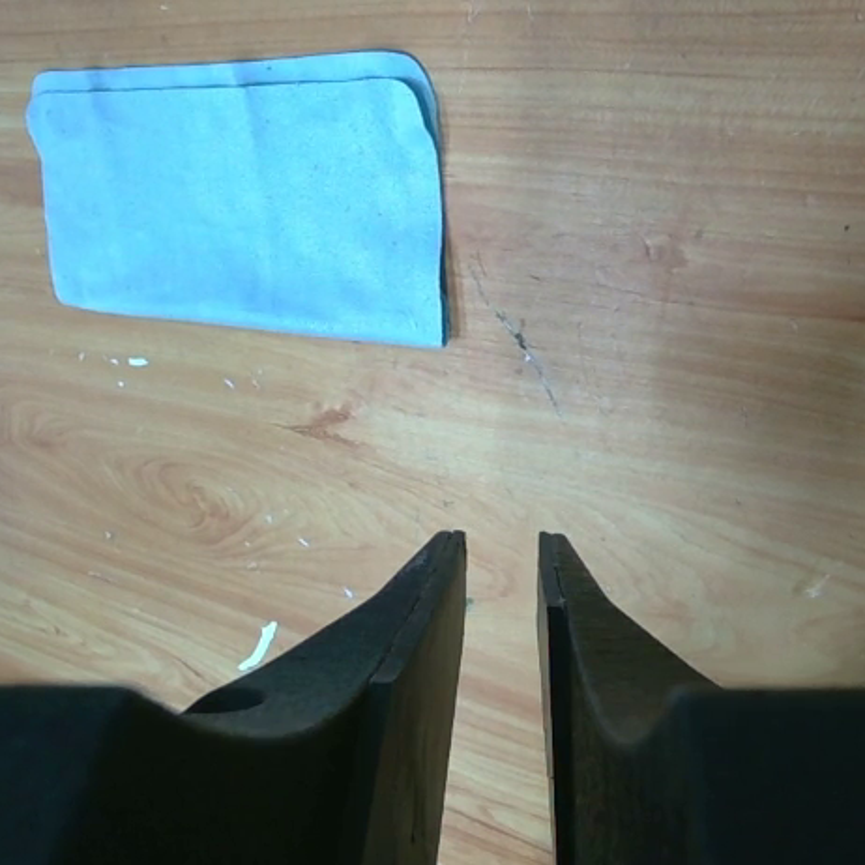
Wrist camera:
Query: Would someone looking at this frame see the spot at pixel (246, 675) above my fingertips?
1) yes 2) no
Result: 2
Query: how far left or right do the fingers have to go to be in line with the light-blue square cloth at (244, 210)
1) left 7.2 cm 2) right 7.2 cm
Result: 1
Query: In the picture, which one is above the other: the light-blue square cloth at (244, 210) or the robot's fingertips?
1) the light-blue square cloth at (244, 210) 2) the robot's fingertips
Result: 1
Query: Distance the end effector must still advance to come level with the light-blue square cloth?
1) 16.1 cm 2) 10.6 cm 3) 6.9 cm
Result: 2
